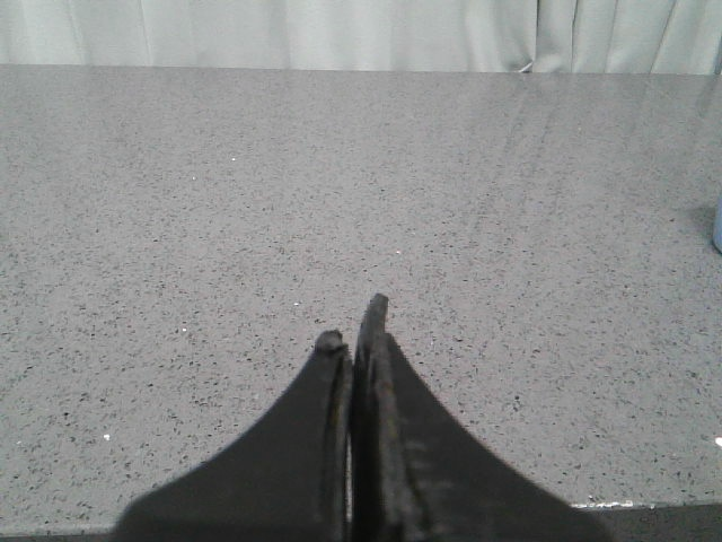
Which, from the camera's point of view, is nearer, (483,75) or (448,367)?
(448,367)

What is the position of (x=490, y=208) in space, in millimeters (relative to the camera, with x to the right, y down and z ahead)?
(111, -33, 480)

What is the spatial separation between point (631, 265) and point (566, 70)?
477 millimetres

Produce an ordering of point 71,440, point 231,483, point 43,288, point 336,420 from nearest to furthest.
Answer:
point 231,483 < point 336,420 < point 71,440 < point 43,288

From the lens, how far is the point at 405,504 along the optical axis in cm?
6.4

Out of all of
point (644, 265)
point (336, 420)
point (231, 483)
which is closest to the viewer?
point (231, 483)

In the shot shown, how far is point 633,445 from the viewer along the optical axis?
0.945 ft

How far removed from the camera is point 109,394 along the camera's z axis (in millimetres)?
304

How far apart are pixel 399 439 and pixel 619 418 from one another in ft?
0.887

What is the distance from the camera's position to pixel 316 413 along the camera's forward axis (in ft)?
0.275

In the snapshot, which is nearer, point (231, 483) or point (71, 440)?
point (231, 483)

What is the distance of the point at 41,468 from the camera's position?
0.267 meters

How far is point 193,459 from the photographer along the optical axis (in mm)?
273

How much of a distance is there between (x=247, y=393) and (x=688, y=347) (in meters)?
0.271

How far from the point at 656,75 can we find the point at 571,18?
15.9cm

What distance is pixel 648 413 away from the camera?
305 millimetres

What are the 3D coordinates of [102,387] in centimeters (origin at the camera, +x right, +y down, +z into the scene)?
(-14.3, 7.8, 30.8)

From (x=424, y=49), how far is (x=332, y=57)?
0.423ft

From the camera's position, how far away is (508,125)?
2.076 feet

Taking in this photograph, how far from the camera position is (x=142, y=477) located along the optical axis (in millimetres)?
265

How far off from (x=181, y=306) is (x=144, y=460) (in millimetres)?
113

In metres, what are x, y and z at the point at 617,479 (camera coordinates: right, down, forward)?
(0.125, 0.114, 0.272)

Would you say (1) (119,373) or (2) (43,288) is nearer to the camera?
(1) (119,373)
